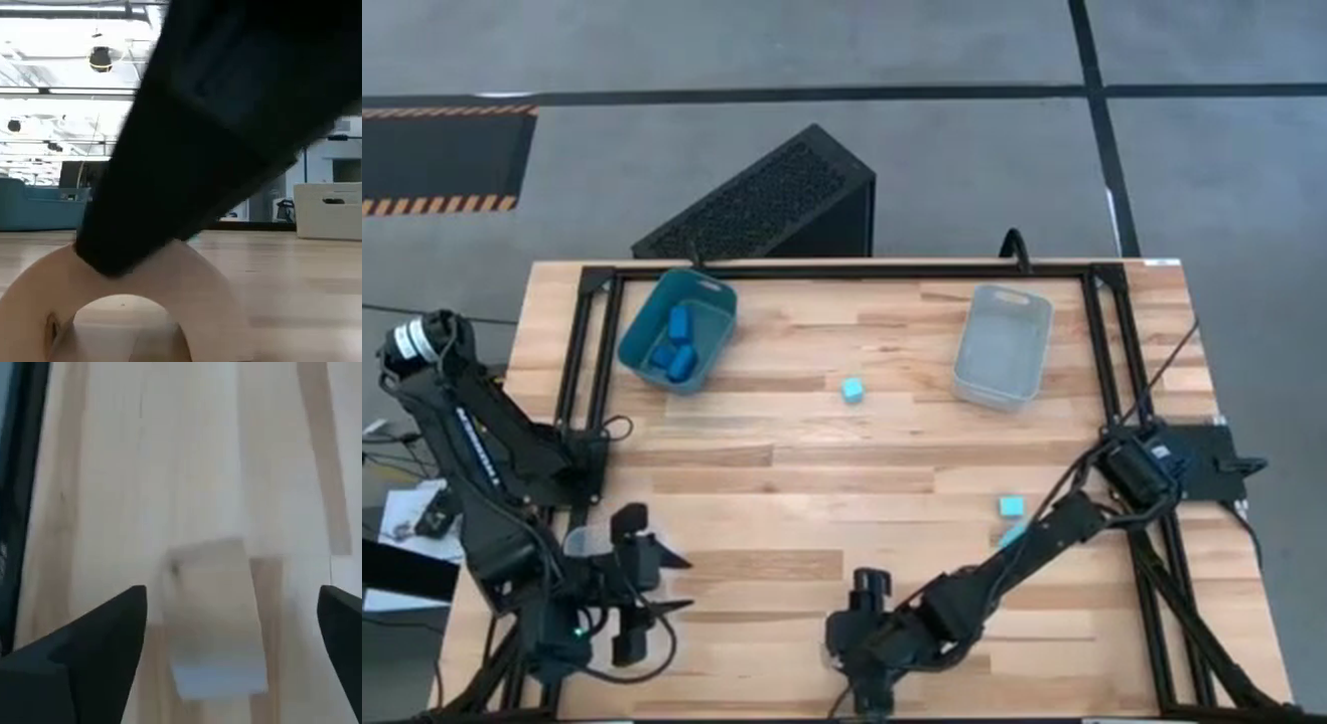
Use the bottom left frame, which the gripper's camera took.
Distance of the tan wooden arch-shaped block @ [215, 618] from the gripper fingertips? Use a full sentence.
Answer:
Distance from the claw tips to the tan wooden arch-shaped block @ [215, 618] is estimated at 1.4 cm.
